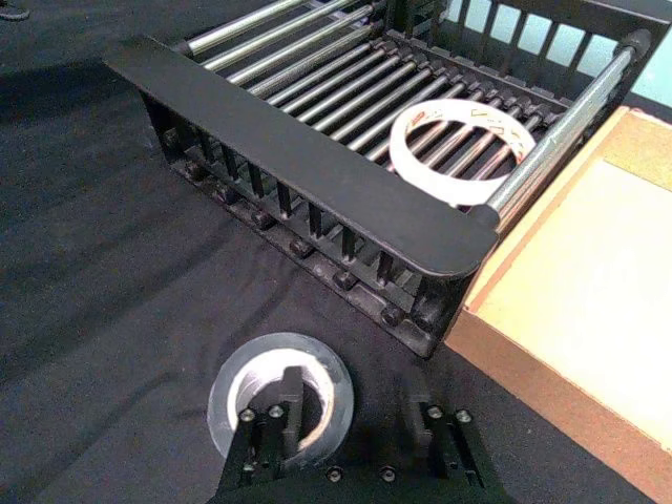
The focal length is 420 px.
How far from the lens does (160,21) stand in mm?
423

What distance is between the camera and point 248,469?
0.141m

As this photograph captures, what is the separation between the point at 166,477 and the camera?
171 mm

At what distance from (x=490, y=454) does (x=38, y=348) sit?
221 millimetres

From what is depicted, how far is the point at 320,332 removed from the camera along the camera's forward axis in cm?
21.2

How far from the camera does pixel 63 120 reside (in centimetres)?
31.9

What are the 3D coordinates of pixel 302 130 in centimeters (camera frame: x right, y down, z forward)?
(-1.5, -5.3, 17.1)

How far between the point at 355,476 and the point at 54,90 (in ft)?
1.279

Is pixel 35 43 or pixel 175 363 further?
pixel 35 43

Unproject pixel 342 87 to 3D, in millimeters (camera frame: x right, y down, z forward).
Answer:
(3, -135, 326)

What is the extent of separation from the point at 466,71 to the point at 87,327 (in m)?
0.328

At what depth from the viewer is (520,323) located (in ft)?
0.706

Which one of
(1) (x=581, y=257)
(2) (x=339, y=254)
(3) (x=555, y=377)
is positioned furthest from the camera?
(1) (x=581, y=257)

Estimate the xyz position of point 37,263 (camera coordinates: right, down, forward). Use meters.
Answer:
(-0.174, 0.003, 0.236)

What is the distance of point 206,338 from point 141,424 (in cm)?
4.7

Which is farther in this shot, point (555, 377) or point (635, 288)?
point (635, 288)

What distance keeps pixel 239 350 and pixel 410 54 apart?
30.0 centimetres

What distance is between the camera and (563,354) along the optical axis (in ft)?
0.673

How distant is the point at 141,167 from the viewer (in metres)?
0.286

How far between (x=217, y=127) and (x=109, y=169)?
156 millimetres

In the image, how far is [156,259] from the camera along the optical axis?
9.38 inches

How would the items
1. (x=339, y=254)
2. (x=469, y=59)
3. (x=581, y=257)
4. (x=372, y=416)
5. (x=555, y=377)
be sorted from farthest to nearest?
1. (x=469, y=59)
2. (x=581, y=257)
3. (x=339, y=254)
4. (x=372, y=416)
5. (x=555, y=377)

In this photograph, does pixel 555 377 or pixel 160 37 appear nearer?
pixel 555 377
